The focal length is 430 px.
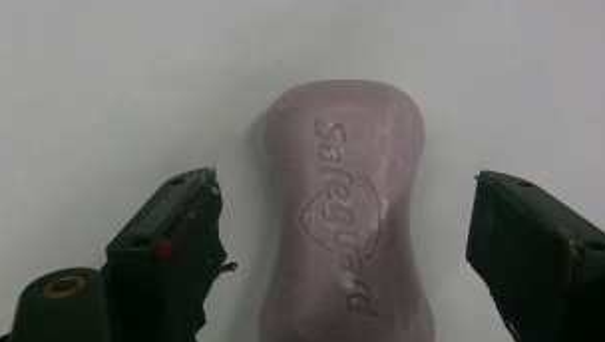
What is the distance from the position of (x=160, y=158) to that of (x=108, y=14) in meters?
0.069

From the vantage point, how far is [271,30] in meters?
0.174

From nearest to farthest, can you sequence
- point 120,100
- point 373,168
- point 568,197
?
1. point 373,168
2. point 568,197
3. point 120,100

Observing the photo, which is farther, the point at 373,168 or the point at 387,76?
the point at 387,76

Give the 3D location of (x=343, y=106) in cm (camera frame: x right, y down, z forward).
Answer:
(1.2, -1.9, 13.2)

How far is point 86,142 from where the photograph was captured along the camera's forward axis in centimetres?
16.7

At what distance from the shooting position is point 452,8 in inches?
6.74

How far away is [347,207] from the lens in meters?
0.123

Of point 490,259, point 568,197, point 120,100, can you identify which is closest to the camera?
point 490,259

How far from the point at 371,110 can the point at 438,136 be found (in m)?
0.040

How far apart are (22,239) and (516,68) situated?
0.639 ft

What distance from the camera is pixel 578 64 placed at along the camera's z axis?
161 millimetres

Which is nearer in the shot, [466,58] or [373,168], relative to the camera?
[373,168]

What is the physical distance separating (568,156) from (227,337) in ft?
0.443

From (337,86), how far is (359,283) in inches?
2.41

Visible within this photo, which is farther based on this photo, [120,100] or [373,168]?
[120,100]

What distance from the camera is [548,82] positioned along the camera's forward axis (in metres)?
0.160

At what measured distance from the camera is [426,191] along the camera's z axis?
0.153 meters

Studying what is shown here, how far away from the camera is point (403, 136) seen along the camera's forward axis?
130 millimetres

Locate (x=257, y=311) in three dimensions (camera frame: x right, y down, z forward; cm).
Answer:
(-1.5, 4.8, 14.6)

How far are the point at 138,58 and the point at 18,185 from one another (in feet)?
0.220

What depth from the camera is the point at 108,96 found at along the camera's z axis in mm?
172

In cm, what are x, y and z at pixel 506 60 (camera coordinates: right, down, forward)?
(7.7, -4.2, 16.4)
